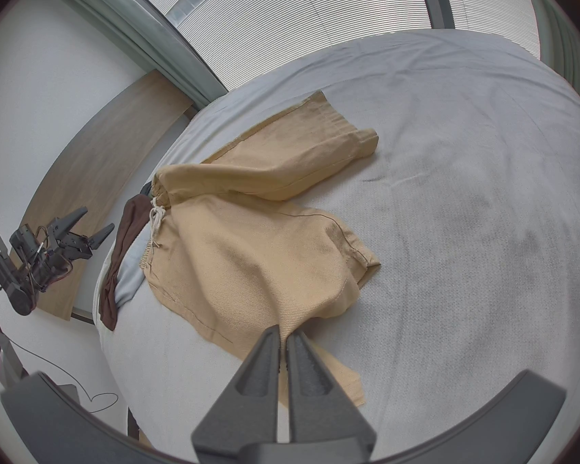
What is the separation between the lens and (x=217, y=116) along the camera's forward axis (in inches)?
24.60

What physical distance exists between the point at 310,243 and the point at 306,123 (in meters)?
0.239

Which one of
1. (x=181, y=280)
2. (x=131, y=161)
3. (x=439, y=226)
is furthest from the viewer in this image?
(x=131, y=161)

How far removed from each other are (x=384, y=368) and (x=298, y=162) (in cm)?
20.2

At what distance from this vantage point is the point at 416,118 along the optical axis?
0.593 feet

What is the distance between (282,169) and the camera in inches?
7.42

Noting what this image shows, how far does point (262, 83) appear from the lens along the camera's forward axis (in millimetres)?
637

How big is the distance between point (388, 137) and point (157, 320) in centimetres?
43.8

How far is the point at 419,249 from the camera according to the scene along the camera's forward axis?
4.85 inches

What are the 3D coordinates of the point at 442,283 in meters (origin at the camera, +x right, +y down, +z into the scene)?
(0.114, 0.038, 0.104)

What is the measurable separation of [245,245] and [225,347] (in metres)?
0.113

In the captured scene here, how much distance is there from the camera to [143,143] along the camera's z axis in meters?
0.749

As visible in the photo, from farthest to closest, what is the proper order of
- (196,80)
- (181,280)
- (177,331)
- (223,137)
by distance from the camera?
(196,80), (223,137), (181,280), (177,331)

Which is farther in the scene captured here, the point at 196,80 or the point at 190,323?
the point at 196,80

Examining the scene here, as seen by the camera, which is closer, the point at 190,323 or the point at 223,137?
the point at 190,323

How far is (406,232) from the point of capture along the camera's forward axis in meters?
0.134

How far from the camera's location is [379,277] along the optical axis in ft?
0.429

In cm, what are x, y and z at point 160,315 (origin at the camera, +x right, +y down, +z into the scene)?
(-21.4, 13.9, 23.4)

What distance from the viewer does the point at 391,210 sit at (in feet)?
0.489

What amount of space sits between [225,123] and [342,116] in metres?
0.417

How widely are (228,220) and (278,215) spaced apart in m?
0.062

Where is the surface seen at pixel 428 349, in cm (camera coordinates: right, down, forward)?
(9.8, 8.0, 9.0)

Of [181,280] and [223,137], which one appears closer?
[181,280]
